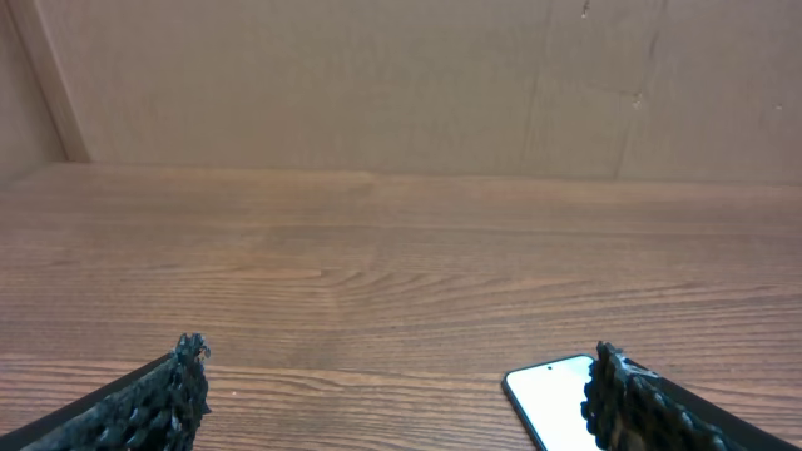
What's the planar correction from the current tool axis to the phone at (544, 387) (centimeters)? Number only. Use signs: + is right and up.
(10.0, -15.3)

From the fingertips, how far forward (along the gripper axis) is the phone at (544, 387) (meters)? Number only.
0.133

